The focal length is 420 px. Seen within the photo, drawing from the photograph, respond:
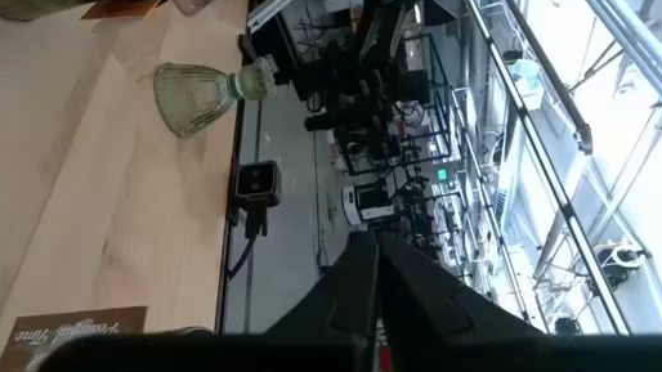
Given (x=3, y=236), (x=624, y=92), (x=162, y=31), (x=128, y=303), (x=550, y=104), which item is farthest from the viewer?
(x=550, y=104)

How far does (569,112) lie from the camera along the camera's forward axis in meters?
2.745

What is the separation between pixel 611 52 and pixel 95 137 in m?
3.134

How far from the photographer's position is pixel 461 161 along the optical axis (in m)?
3.271

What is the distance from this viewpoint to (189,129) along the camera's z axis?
0.384 metres

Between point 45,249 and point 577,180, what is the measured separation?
3.352 metres

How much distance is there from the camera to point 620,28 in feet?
7.304

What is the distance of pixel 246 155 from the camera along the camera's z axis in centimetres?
54.6

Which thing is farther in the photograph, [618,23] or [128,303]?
[618,23]

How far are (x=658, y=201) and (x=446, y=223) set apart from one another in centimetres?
137.2

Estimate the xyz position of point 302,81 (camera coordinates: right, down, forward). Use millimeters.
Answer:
(-62, -225, 901)

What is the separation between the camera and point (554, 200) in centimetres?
314.8

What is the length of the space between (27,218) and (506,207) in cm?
357.8

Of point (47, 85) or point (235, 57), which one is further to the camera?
point (235, 57)

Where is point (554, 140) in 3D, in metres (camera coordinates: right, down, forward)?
(1.694, -0.342, 3.097)

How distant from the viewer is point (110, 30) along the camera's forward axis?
301 mm

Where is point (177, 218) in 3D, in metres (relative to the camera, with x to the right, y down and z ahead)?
(-0.127, 0.027, 0.349)

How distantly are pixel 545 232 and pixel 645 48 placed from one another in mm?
1615

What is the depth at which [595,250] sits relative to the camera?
2968 mm

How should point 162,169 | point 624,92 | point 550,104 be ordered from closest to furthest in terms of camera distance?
point 162,169 < point 624,92 < point 550,104

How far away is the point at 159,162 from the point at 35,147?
114 millimetres

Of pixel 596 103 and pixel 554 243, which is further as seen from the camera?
pixel 554 243

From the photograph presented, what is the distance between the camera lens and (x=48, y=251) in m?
0.222
